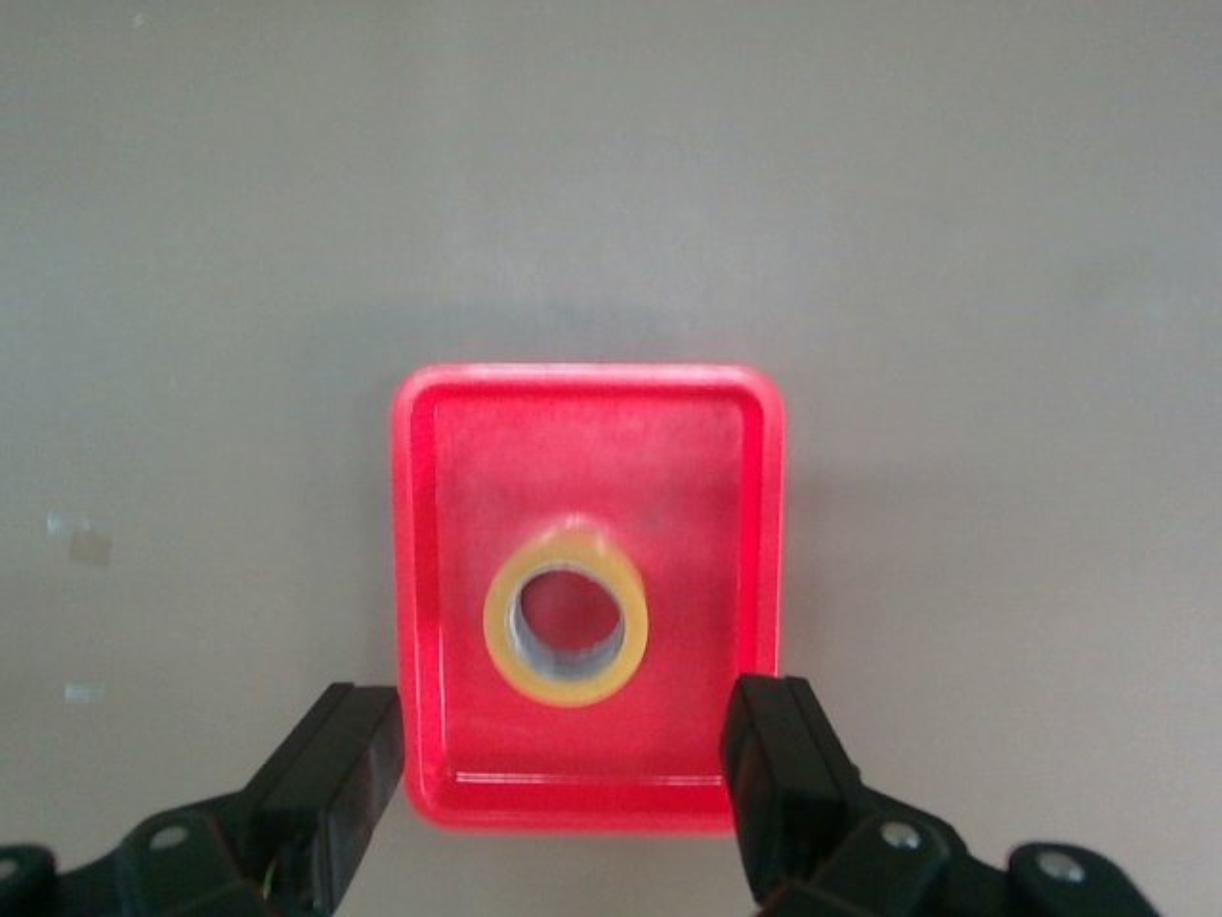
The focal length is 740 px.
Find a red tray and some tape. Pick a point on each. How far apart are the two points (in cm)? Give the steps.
Red tray: pixel (652, 463), depth ≈ 52.8 cm
Tape: pixel (554, 677), depth ≈ 50.5 cm
Difference across the image ≈ 16.1 cm
Depth difference = 52.8 - 50.5 = 2.3 cm
Distance = √(difference across the image² + depth difference²) = √(16.1² + 2.3²) = 16.3 cm
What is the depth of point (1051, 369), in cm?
51.5
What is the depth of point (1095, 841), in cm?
55.3
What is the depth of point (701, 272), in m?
0.513
